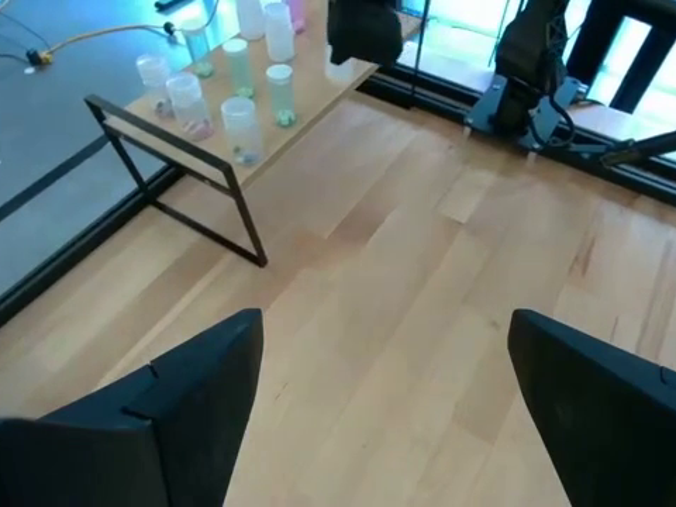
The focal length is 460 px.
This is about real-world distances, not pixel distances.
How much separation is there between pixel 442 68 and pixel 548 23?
250mm

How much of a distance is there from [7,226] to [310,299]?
1761 mm

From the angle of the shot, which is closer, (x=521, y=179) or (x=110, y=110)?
(x=110, y=110)

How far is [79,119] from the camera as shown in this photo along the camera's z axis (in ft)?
7.082

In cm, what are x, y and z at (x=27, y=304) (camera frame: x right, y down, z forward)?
(-37.0, 6.1, 54.2)

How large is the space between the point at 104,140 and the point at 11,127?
1.567ft

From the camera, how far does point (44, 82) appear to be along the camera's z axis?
2.340 m

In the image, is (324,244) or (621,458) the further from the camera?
(324,244)

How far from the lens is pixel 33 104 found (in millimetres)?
2229

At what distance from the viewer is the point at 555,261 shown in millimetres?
572

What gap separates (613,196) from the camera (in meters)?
0.635

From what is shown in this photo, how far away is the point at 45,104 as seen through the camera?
2.228m

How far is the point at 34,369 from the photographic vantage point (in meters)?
0.495

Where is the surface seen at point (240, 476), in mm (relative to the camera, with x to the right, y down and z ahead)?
(-93, 211, 428)

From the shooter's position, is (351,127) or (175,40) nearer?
(351,127)

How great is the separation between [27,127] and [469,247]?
2.309m

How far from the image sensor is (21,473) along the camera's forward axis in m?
0.040
